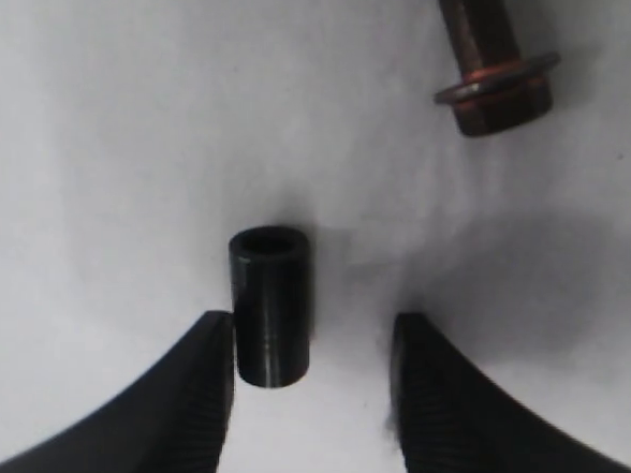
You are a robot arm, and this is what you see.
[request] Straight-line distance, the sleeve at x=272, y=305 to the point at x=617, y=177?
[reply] 7.1 centimeters.
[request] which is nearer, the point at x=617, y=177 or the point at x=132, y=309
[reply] The point at x=617, y=177.
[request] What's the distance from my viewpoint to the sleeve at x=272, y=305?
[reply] 11.3 centimeters.
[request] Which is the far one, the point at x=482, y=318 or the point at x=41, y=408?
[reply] The point at x=41, y=408.
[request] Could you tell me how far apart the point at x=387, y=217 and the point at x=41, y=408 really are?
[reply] 14.2 centimeters.
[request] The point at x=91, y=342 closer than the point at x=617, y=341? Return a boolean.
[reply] False
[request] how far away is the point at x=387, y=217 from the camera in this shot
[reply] 11.5 centimeters.
